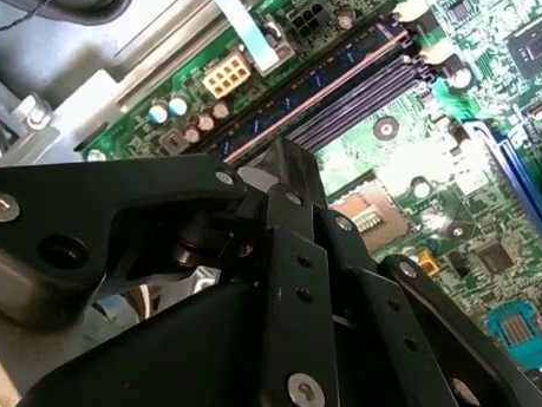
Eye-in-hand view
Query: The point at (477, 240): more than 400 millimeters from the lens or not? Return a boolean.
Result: false
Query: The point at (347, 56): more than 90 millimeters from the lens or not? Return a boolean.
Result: true
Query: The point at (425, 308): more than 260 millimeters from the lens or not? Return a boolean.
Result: false
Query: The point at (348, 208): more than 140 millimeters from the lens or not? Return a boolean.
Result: true
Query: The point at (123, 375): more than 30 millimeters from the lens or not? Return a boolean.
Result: true
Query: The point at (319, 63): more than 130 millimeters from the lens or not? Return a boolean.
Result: true
